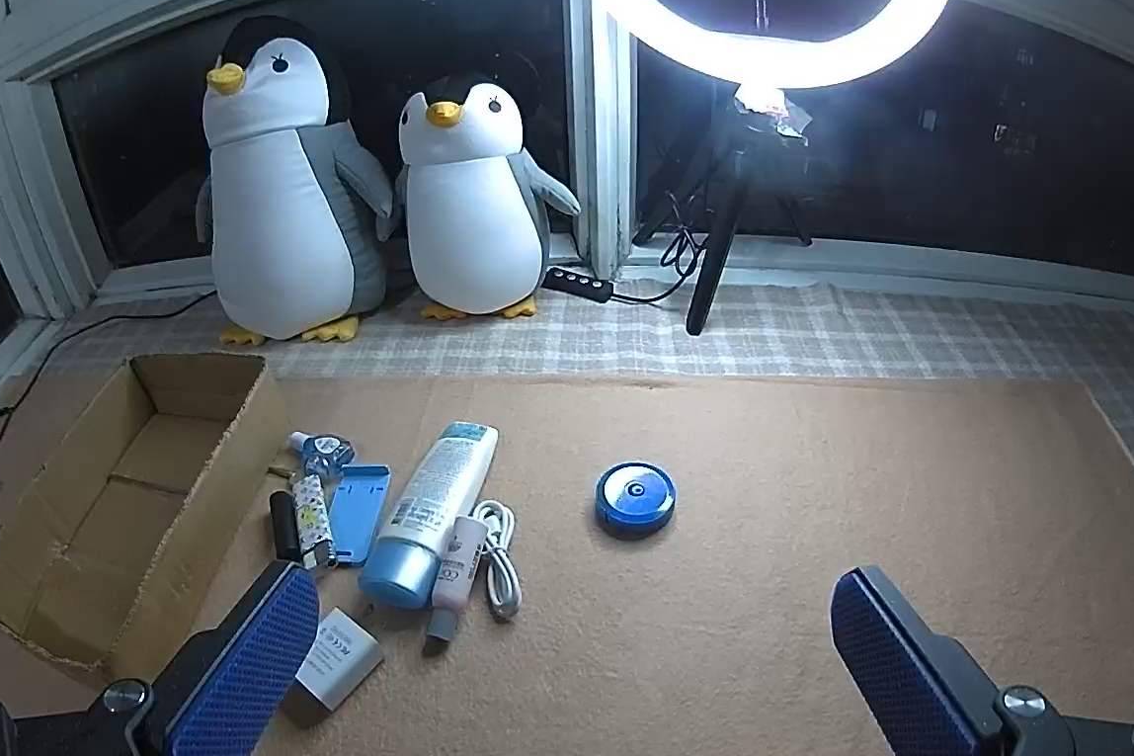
If the image is turned a quarter turn clockwise, does the round blue disc end up lower or higher than the tube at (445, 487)?
Answer: lower
If the round blue disc and the tube swapped places, on which side of the round blue disc would the tube then be in the image, right or left?
Answer: right
